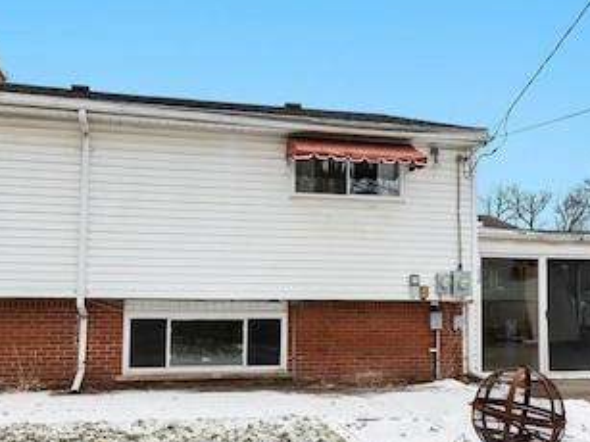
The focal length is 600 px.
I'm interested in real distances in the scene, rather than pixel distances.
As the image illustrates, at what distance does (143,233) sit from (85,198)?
1.03 meters

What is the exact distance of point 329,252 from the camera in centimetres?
1023

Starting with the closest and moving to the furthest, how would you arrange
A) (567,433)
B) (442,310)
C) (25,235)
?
(567,433)
(25,235)
(442,310)

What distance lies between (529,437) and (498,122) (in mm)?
7276

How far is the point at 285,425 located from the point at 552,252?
7.03m

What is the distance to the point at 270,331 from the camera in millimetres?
10537

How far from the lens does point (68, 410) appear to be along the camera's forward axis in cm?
782

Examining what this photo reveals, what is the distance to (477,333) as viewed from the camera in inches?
447

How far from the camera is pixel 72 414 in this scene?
24.9 feet

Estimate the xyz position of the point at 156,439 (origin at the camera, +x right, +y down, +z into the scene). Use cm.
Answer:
(-152, 241, 650)

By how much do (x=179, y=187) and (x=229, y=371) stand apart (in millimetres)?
3307

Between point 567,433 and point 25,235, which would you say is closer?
point 567,433

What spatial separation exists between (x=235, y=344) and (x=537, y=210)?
5107 centimetres

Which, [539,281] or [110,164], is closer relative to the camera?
[110,164]

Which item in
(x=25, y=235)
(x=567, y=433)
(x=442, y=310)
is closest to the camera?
(x=567, y=433)

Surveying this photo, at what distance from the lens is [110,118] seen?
930 cm

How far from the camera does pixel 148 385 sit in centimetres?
965

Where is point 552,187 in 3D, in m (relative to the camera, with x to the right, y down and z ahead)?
(23.90, -3.05, 55.55)

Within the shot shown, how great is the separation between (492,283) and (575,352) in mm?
2242

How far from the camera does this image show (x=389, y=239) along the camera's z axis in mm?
10503

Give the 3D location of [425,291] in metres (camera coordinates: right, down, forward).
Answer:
(2.31, 1.25, 10.53)

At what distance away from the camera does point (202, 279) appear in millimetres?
9729

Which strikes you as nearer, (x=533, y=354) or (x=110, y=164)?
(x=110, y=164)
